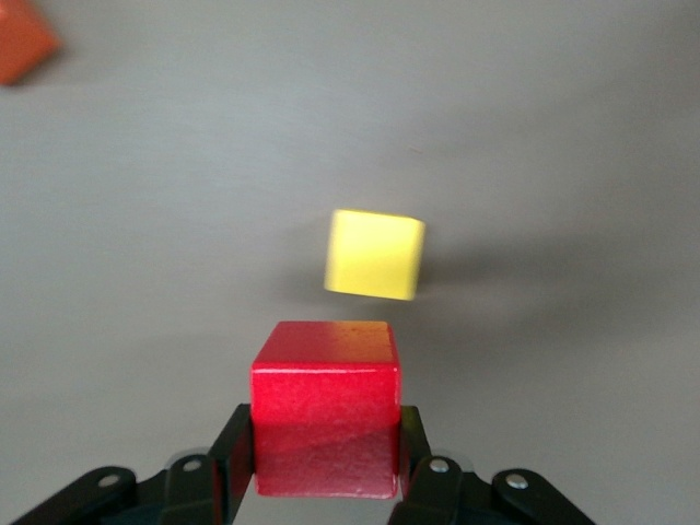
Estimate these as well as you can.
The 3D distance between the yellow cube at (x=375, y=248) and the red block at (x=324, y=376) comes to 13 centimetres.
From the image, the width of the red block at (x=324, y=376) is estimated at 5 centimetres.
Between the red block at (x=324, y=376) and the yellow cube, the one lying at greater depth is the yellow cube.
